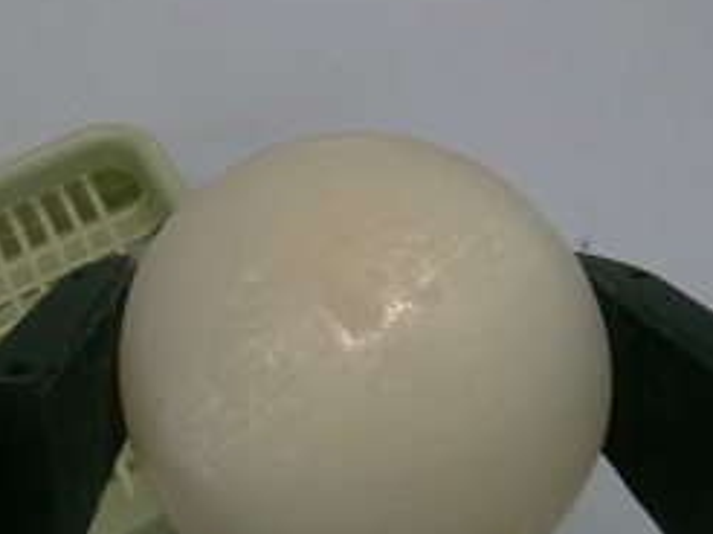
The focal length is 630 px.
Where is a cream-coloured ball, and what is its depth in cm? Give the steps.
Location: (366, 346)
Opposite edges: (123, 368), (607, 368)
Span in the image = 607 - 123 = 484 px
Real span ~ 6.0 cm
Depth = focal length * real span / span in the image = 630 * 6.0 / 484 = 7.8 cm
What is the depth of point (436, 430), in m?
0.069
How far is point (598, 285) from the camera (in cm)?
8.8
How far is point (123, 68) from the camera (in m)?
0.260
